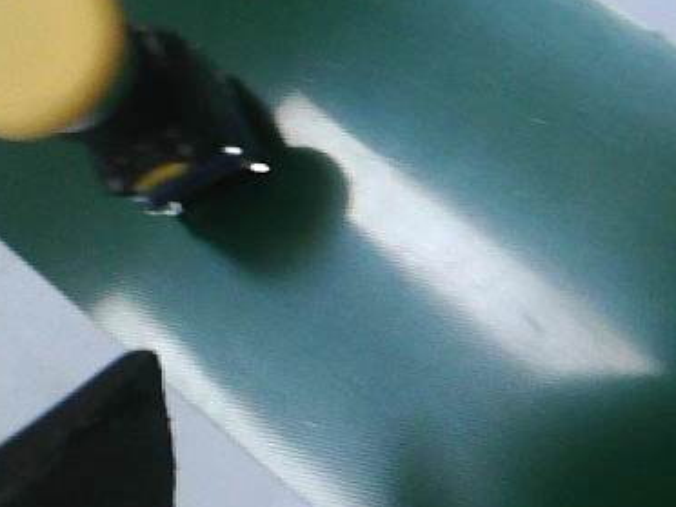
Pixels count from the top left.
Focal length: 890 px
Along the gripper's pointing direction, the yellow button at 29,39 lies ahead of the fingertips by 2 in.
Depth aside, aligning with the yellow button at 29,39 needs a move of 3 in to the left and 2 in up.
